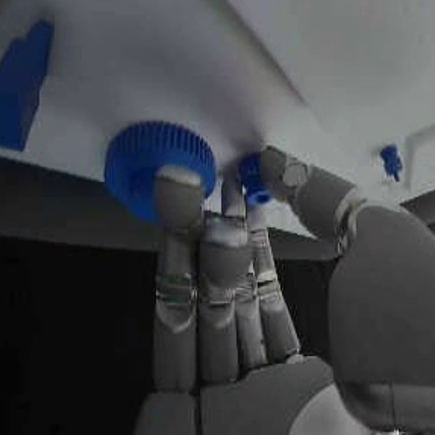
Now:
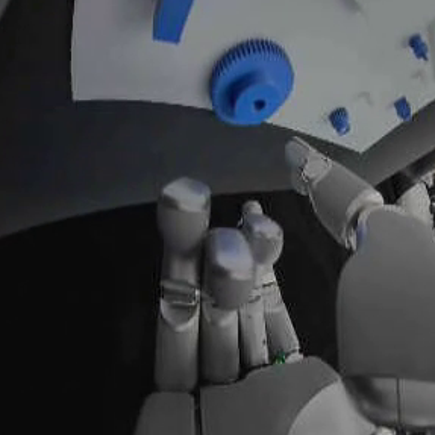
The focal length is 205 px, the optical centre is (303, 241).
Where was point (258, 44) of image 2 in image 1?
[162, 129]
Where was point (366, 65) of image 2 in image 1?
[320, 168]
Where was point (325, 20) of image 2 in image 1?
[262, 110]
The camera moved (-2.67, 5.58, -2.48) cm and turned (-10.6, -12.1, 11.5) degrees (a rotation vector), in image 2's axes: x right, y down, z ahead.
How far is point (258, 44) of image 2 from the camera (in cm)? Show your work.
Same point in image 1: (162, 129)
Lens distortion: too large to triangulate
Estimated depth ≈ 10.3 cm
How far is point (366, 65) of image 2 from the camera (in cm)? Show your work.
Same point in image 1: (320, 168)
Lens distortion: too large to triangulate
Estimated depth ≈ 16.0 cm
